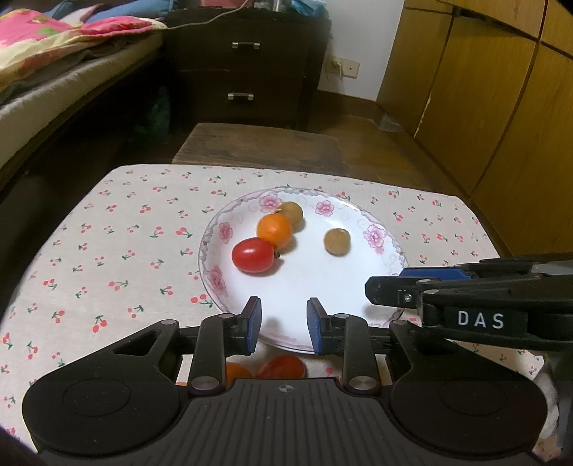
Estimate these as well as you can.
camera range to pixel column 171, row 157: 29.4 inches.
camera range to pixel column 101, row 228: 9.8 inches.
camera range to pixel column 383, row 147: 44.2 inches.
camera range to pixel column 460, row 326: 3.5 inches.
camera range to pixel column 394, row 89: 42.8 inches.
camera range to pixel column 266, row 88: 33.4 inches.
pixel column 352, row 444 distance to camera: 1.6 inches.
